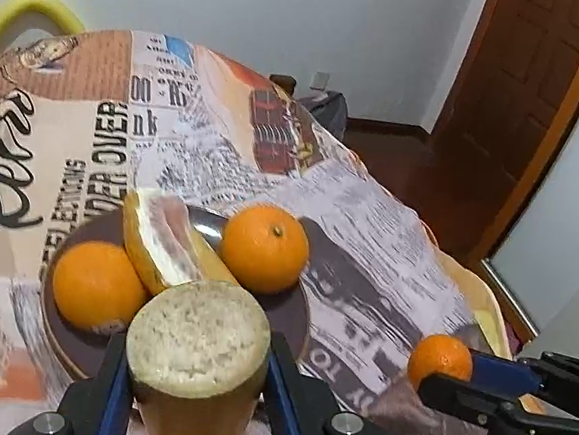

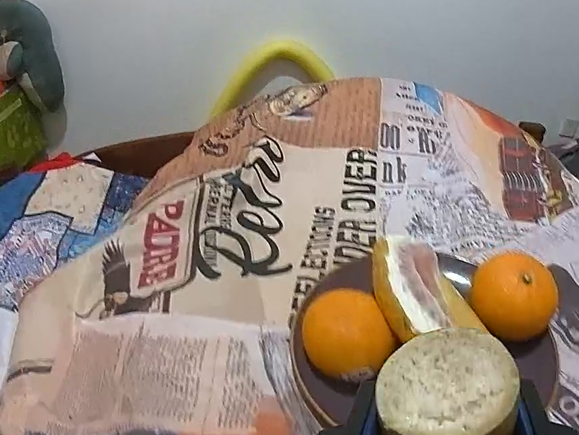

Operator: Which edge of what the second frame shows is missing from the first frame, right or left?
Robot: Left
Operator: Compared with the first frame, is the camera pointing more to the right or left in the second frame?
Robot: Left
